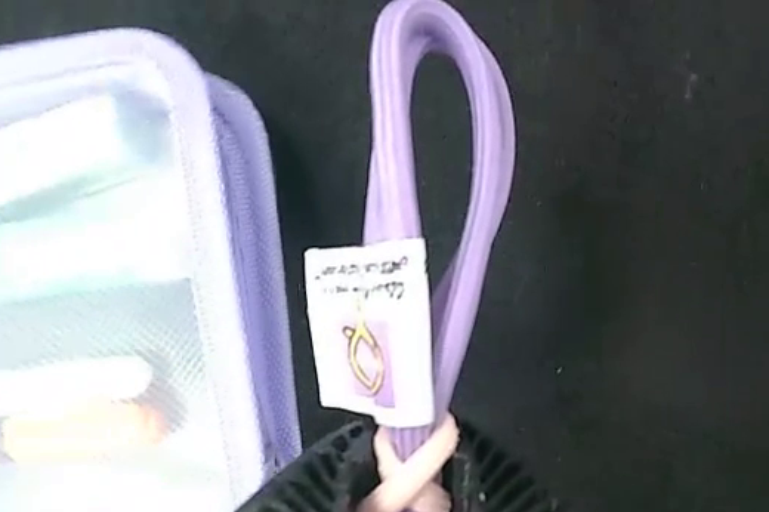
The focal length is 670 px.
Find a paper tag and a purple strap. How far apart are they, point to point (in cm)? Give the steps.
Paper tag: at (368, 292), depth ≈ 11.6 cm
Purple strap: at (398, 55), depth ≈ 11.7 cm
Offset in the image plane ≈ 4.2 cm
Depth offset = 11.7 − 11.6 = 0.1 cm
Total distance = √(offset in the image plane² + depth offset²) = √(4.2² + 0.1²) = 4.2 cm
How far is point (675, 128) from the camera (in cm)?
22.0
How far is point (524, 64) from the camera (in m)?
0.215
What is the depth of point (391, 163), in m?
0.117
